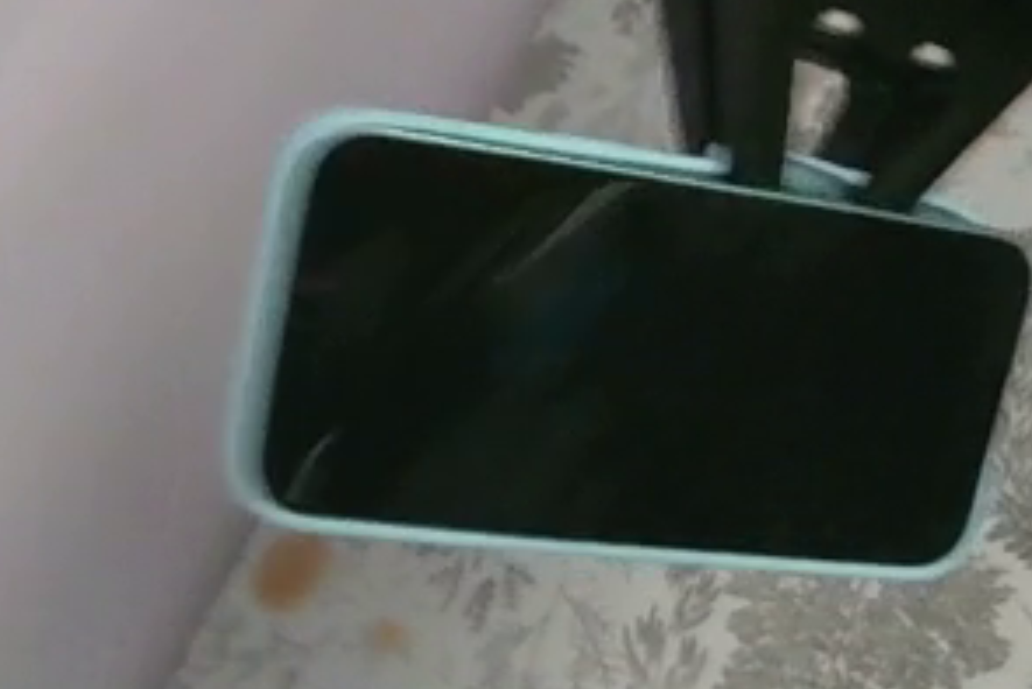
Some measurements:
The phone near (603, 354) stays put; if you carried the light blue case near (250, 452) there, would you move it right or left across the image?

right

Is the phone near (603, 354) less than 50 mm in width? Write 1 for yes and 0 for no.

0

